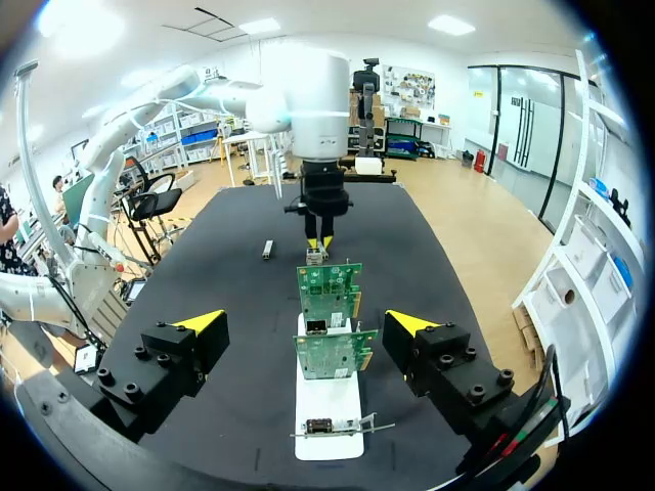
the point at (402, 377) camera distance ... 22.8 cm
straight-line distance the point at (400, 174) to the point at (362, 405) ... 301.8 cm
the point at (362, 405) z distance from camera ... 20.5 cm
